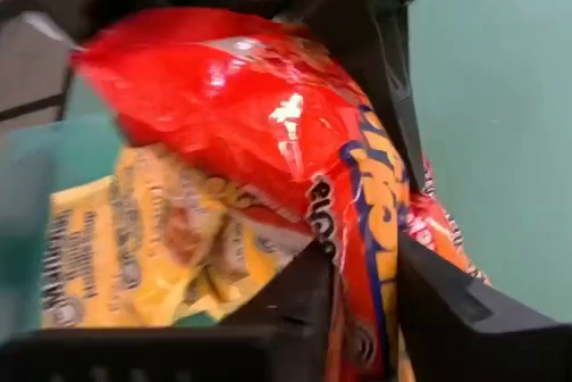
<question>how far is the yellow Maruchan noodle packet seen at (167, 214) off the gripper centerline, left or right? Use inches.</question>
<answer>Left by 4.4 inches</answer>
<question>How far is the yellow Maruchan noodle packet seen at (167, 214) beyond where the jaws currently end, along the gripper axis? Use inches.</question>
<answer>4.3 inches</answer>
